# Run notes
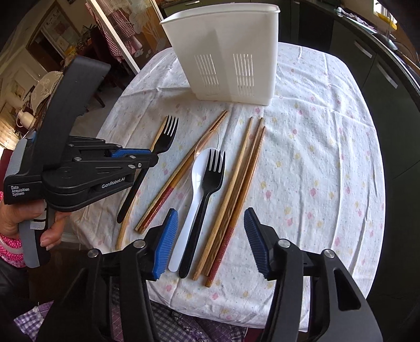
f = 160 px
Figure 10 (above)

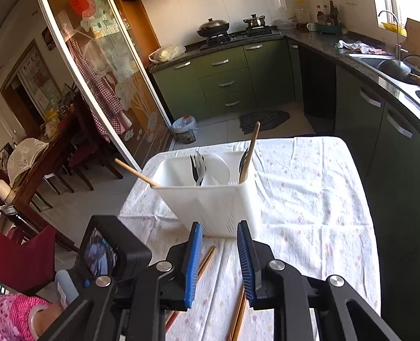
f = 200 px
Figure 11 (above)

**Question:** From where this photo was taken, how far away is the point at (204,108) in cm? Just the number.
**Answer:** 195.4

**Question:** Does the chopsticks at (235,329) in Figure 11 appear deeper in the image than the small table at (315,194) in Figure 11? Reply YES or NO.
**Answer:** NO

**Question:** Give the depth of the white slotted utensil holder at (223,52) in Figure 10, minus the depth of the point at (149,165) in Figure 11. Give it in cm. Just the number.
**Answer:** -45.4

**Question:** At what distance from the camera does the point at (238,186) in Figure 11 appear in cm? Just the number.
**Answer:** 23.1

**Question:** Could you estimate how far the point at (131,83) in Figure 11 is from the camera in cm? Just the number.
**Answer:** 140.8

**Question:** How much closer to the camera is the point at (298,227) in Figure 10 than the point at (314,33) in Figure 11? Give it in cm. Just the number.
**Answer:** 103.1

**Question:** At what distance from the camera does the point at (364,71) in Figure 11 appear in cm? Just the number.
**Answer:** 51.9

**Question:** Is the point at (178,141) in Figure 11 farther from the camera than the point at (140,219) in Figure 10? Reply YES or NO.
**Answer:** YES

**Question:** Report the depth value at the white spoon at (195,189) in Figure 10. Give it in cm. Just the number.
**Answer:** 21.1

